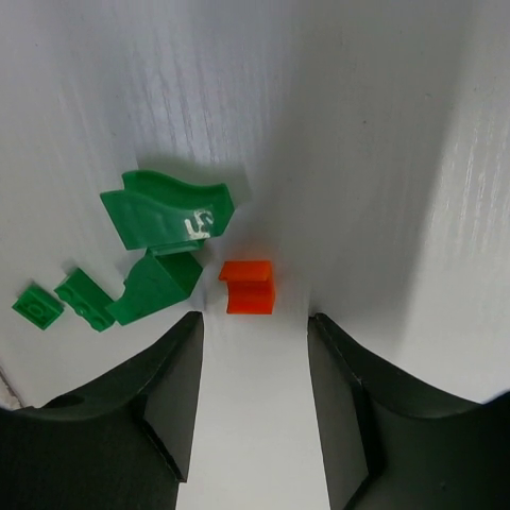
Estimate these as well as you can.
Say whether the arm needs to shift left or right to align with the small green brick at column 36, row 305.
left
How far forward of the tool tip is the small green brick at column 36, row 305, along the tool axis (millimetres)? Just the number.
14
